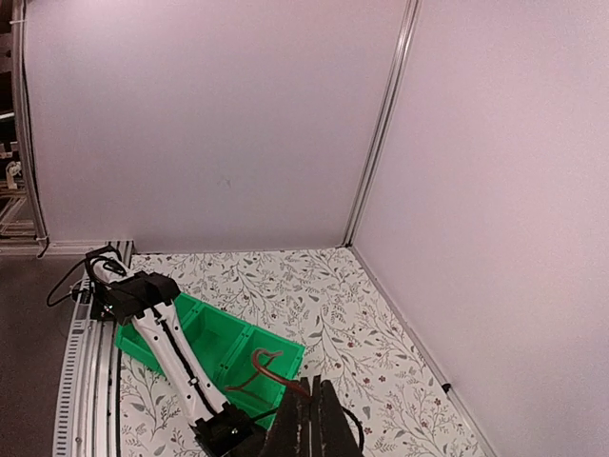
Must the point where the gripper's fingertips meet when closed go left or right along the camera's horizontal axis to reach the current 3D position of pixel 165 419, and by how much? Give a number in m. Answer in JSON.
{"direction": "left", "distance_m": 0.264}

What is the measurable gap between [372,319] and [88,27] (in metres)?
1.042

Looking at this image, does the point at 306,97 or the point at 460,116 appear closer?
the point at 460,116

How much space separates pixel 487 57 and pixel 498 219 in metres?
0.357

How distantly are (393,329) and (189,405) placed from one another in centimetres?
58.8

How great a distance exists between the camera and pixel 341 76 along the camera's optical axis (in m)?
0.834

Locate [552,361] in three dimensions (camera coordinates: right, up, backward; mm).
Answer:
(455, -249, -443)

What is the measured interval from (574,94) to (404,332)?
2.262ft

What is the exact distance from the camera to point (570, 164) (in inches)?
16.77

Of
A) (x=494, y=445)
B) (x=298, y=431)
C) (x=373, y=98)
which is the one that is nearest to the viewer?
(x=298, y=431)

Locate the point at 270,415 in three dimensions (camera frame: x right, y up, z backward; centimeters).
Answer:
(-6.3, -33.9, -51.2)

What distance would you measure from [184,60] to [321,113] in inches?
15.89

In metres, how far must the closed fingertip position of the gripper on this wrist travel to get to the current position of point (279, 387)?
0.589

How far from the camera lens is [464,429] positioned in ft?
1.856

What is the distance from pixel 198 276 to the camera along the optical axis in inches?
33.27

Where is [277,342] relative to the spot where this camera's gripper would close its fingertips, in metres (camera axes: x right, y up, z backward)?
(-0.059, -0.184, -0.539)

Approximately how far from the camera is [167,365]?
386 millimetres

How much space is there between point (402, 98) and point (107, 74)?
0.803m

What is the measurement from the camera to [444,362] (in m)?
0.713

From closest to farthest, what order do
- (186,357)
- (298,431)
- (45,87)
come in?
(298,431) < (186,357) < (45,87)

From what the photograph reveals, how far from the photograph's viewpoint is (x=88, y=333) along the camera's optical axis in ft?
1.948

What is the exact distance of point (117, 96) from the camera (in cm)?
67.4

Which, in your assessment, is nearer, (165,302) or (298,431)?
(298,431)

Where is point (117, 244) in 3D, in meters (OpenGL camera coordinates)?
(-0.576, -0.055, -0.878)

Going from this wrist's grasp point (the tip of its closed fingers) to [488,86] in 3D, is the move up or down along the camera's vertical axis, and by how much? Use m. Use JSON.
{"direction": "up", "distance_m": 0.356}

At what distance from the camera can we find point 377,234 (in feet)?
3.311
